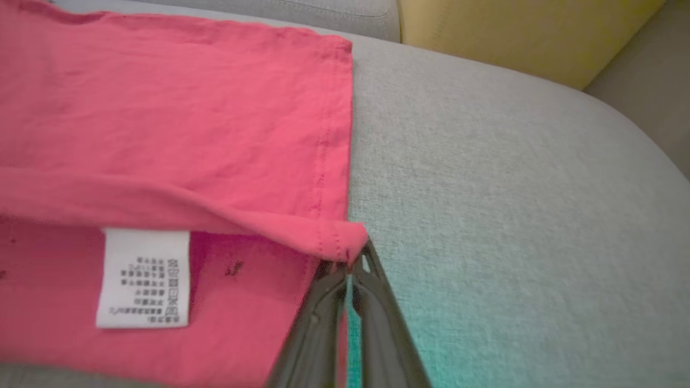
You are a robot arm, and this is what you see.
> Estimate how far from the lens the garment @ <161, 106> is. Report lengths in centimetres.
14.3 cm
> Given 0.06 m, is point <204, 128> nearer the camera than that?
No
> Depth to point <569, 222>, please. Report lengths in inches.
6.3 in
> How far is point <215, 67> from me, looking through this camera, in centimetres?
17.2 cm
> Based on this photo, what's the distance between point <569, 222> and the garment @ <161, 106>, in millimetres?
248 mm
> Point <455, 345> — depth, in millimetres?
113 mm
